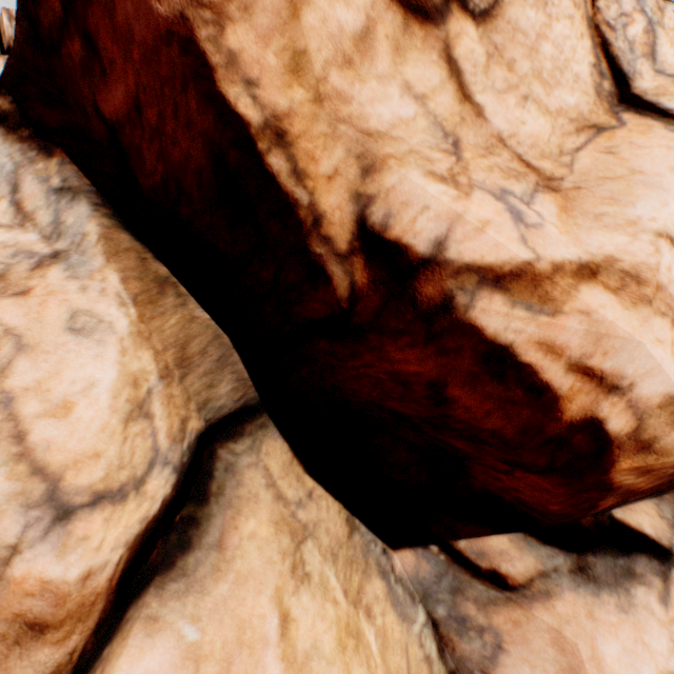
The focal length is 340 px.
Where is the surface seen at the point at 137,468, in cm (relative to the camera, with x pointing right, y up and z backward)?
(-173, -113, -291)

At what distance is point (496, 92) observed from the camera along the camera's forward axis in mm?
3938

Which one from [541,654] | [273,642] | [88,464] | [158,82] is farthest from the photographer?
[541,654]

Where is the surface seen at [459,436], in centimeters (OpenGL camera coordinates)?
(141, -114, -388)

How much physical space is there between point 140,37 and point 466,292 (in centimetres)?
353

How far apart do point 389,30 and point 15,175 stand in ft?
13.3

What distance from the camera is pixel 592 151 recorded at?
4.32 meters

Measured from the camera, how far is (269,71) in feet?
9.53

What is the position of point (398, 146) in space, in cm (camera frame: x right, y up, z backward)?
(60, 184, -326)

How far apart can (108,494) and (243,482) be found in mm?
1659

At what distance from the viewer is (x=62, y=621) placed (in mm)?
2129

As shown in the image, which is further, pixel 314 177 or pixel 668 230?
pixel 668 230

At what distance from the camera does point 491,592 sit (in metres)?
4.23

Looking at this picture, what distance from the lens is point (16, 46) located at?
3584mm

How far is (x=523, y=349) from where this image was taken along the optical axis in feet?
10.4

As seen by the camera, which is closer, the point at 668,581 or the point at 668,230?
the point at 668,230

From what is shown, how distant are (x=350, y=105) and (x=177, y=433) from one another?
12.1ft

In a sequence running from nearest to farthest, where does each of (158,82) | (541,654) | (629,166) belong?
(158,82) → (541,654) → (629,166)

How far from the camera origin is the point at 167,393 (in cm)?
357

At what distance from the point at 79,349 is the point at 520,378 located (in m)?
4.01

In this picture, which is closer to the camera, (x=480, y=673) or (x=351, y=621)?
(x=351, y=621)

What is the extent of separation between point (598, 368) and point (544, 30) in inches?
175

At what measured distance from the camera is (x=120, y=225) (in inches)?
143
